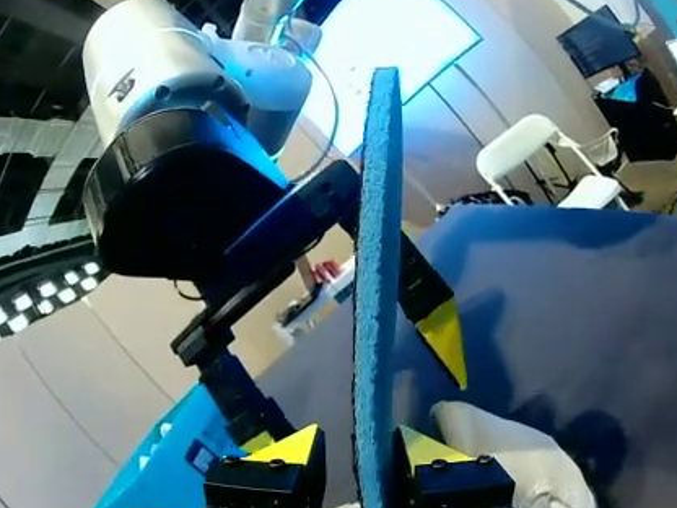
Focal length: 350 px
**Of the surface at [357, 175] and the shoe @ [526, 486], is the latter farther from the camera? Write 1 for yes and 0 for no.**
0

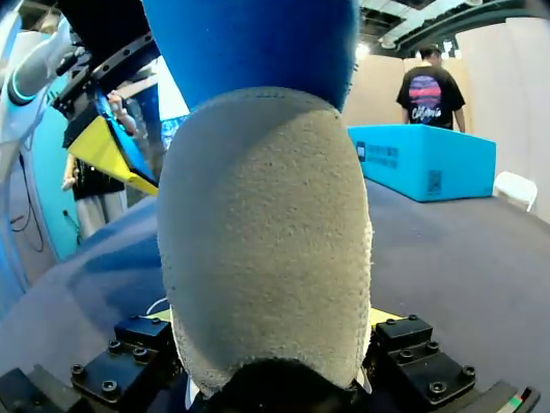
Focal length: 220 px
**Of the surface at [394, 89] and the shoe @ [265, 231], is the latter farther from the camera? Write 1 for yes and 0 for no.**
0

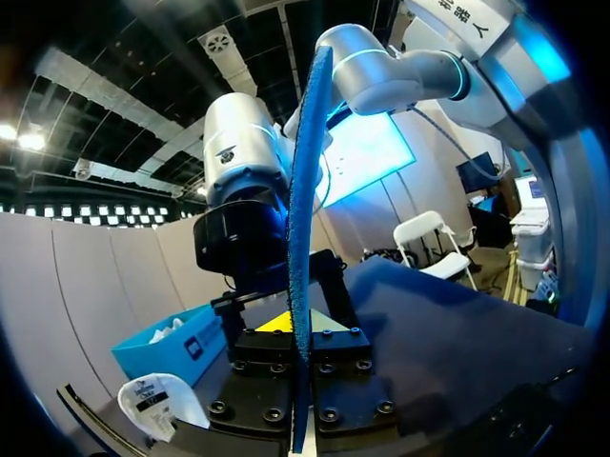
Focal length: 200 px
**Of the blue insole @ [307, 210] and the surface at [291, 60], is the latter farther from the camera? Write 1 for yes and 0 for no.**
1

